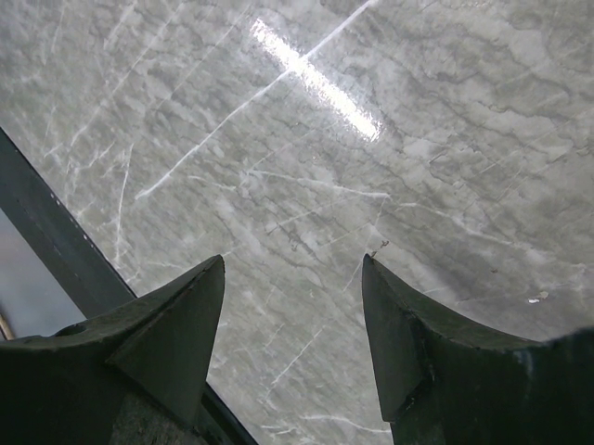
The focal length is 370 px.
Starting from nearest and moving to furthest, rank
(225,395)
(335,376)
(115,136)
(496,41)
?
(496,41) < (335,376) < (115,136) < (225,395)

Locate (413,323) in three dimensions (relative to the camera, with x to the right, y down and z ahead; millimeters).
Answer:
(24, 23, 82)

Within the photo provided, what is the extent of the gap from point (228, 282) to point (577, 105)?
9.23 inches

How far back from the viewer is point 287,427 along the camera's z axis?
299mm

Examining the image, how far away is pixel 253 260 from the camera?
0.845 feet

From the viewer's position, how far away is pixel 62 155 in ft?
1.177

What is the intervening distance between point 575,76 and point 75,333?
0.583 ft

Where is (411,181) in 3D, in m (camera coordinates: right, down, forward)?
(0.053, -0.019, 0.180)

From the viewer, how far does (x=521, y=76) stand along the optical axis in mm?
143

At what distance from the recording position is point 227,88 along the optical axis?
8.78 inches

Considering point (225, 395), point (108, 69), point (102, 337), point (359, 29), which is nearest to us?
point (102, 337)

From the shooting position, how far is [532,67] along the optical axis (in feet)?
0.461

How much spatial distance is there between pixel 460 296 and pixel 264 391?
0.190m

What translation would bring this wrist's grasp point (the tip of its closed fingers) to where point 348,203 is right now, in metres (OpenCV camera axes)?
(0.030, -0.028, 0.054)

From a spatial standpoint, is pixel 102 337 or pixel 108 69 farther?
pixel 108 69

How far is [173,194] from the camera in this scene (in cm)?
28.4

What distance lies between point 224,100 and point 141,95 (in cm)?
8.3

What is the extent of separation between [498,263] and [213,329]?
131mm

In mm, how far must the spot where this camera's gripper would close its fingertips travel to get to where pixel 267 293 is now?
119

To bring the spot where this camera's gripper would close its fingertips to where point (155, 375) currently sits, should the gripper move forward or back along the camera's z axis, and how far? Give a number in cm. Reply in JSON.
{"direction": "back", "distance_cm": 6.7}

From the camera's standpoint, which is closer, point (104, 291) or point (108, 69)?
point (108, 69)

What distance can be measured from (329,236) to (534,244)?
0.104 metres

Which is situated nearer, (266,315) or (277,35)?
(277,35)

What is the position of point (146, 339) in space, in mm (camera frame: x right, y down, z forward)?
(-34, 26, 78)

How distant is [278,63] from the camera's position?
199 mm

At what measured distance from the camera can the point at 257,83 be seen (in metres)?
0.211

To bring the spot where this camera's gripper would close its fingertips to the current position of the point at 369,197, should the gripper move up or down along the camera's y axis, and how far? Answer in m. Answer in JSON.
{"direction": "up", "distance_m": 0.031}
